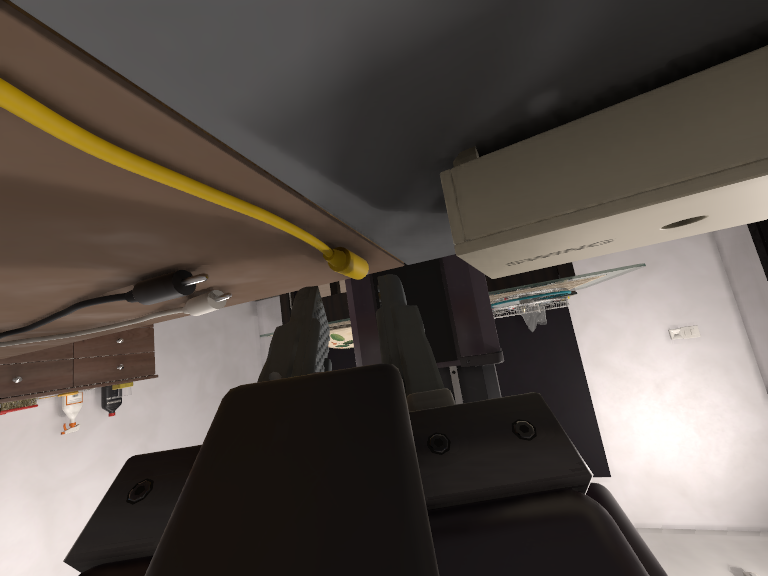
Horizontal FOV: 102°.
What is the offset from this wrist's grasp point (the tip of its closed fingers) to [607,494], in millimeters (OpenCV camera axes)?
(286, 242, 222)

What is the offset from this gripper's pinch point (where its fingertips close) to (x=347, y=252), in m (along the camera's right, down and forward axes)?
(-0.001, -0.025, -0.013)

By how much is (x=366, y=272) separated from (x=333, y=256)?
0.113 feet

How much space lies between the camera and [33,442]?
1.996 m

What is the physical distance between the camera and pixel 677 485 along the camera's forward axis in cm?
255.5

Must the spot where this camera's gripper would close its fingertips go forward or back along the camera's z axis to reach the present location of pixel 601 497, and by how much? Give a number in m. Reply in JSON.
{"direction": "forward", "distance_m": 0.214}

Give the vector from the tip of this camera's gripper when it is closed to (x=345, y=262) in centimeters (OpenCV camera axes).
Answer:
(-0.2, -2.0, -1.3)

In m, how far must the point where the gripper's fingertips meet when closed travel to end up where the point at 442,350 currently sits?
0.360

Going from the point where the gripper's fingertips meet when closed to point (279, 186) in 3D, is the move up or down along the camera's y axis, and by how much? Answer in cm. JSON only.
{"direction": "up", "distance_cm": 3.6}

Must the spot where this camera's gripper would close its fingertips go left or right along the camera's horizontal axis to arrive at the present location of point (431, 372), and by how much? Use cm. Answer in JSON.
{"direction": "right", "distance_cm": 3.0}

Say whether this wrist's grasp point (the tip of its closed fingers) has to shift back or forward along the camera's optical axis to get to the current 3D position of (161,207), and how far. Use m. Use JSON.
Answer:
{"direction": "back", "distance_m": 0.070}

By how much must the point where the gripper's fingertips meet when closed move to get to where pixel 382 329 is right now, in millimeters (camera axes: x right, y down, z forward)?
(15, 7, -42)

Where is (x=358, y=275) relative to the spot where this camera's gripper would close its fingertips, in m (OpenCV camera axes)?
(0.003, -0.015, 0.004)

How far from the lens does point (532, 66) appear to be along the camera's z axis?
5.9 cm

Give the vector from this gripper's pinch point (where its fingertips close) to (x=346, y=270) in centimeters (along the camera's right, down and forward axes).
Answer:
(-0.2, -1.6, -1.1)

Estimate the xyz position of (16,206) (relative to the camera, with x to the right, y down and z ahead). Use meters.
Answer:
(-0.090, -0.020, 0.077)

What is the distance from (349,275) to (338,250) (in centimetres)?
1.9

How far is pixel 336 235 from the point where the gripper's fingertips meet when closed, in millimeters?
40

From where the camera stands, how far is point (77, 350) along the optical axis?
6.327 ft
